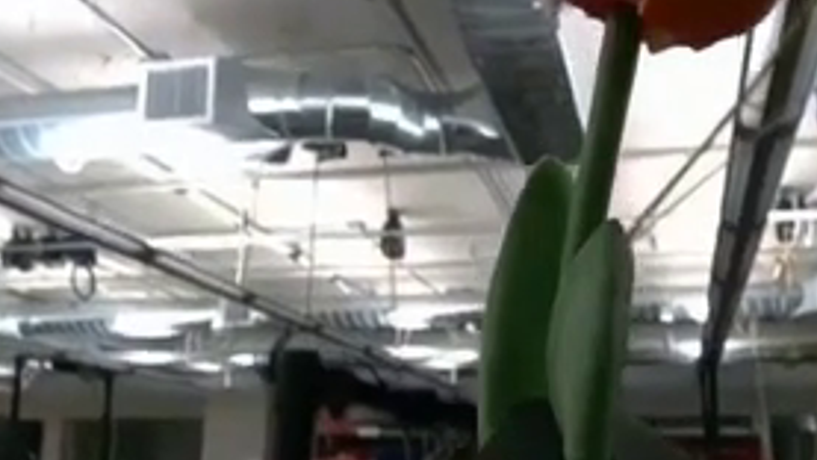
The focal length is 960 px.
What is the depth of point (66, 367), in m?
4.82
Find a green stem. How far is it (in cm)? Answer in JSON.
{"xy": [617, 54], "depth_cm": 10.6}
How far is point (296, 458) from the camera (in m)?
1.04
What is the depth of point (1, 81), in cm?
371.3
